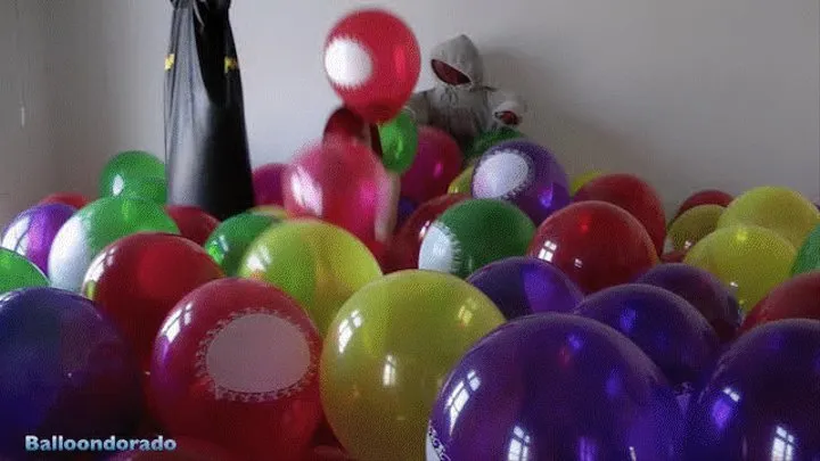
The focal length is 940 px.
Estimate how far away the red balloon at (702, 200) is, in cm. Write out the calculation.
Opposite edges: (677, 209), (733, 197)
True size ≈ 17.1 cm
Apparent size = √((733 − 677)² + (209 − 197)²) = 57 px
Distance from the camera = focal length × true size ÷ apparent size = 940 × 17.1 ÷ 57 = 282.0 cm
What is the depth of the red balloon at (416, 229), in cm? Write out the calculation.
Opposite edges: (447, 193), (388, 272)
True size ≈ 22.9 cm
Apparent size = √((447 − 388)² + (272 − 193)²) = 99 px
Distance from the camera = focal length × true size ÷ apparent size = 940 × 22.9 ÷ 99 = 217.4 cm
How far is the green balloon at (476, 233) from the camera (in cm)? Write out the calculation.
Opposite edges: (418, 267), (532, 221)
True size ≈ 24.8 cm
Apparent size = √((532 − 418)² + (267 − 221)²) = 123 px
Distance from the camera = focal length × true size ÷ apparent size = 940 × 24.8 ÷ 123 = 189.5 cm
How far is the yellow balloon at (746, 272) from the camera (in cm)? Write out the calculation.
Opposite edges: (712, 231), (778, 285)
True size ≈ 16.4 cm
Apparent size = √((778 − 712)² + (285 − 231)²) = 85 px
Distance from the camera = focal length × true size ÷ apparent size = 940 × 16.4 ÷ 85 = 181.4 cm
